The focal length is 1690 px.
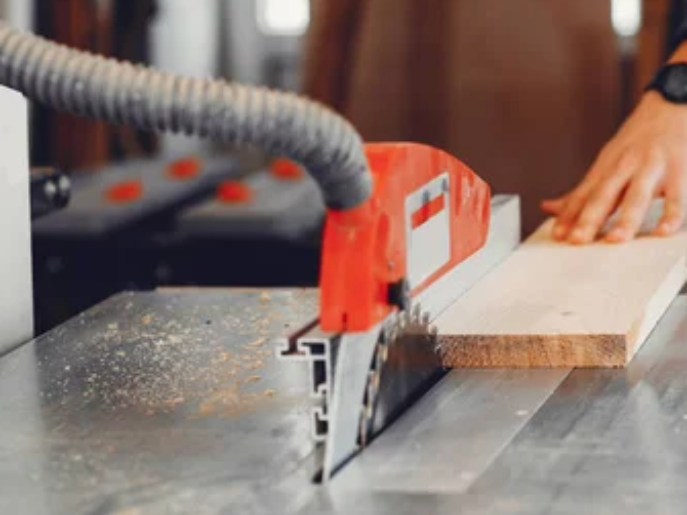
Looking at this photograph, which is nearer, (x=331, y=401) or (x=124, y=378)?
(x=331, y=401)

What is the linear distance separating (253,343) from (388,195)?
29cm

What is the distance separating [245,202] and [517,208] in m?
1.30

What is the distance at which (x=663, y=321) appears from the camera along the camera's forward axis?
134 centimetres

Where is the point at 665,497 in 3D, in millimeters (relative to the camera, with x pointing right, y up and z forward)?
(177, -131, 933)

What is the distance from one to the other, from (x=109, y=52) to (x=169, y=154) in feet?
0.97

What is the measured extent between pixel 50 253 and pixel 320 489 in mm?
1757

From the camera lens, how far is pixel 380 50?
3.09 metres

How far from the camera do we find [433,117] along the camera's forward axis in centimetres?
306

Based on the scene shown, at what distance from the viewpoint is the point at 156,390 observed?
46.8 inches

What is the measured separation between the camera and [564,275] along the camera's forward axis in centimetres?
142

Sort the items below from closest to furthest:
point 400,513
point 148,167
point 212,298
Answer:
point 400,513
point 212,298
point 148,167

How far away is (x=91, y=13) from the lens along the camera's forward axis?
11.0 feet

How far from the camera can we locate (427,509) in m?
0.93

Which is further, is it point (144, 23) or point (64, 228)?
point (144, 23)

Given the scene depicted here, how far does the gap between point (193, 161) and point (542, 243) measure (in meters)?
1.72

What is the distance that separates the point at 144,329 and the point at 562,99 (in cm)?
178

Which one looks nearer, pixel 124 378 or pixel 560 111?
pixel 124 378

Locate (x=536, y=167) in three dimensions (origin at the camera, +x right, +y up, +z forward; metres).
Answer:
(0.35, 0.16, 3.04)

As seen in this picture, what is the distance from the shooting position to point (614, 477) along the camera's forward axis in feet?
3.19

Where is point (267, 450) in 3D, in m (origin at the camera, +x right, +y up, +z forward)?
(-0.05, -0.12, 1.05)

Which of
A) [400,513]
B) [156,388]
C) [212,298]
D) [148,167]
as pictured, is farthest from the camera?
[148,167]

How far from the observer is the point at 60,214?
2.74 metres
